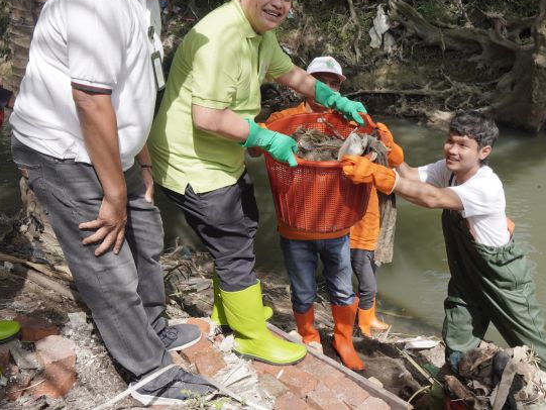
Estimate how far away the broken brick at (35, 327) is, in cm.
290.8
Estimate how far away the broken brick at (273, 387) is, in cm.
285.0
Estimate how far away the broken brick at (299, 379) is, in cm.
291.8
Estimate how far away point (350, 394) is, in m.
2.87
